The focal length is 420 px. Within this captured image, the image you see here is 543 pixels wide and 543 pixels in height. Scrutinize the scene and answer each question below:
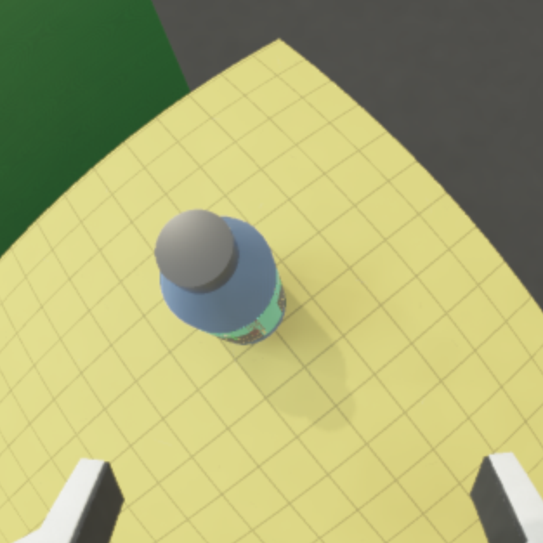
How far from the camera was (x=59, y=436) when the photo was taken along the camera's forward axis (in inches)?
10.08

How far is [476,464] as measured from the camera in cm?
22.5

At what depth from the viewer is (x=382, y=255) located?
265 millimetres

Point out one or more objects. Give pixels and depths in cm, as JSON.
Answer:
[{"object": "bottle", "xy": [210, 266], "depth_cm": 14.9}]

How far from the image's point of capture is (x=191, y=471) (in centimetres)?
24.2

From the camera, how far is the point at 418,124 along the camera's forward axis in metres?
1.112

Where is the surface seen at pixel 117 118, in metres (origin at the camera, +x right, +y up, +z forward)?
(-0.284, 0.292, 0.711)

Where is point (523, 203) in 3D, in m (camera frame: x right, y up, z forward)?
(0.700, 0.220, 1.027)

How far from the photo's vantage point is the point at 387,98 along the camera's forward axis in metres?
1.143

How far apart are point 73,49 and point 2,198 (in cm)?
29.4

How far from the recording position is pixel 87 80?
1.948 ft

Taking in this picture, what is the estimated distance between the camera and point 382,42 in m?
1.203

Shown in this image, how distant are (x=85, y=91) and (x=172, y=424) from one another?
59.2 cm
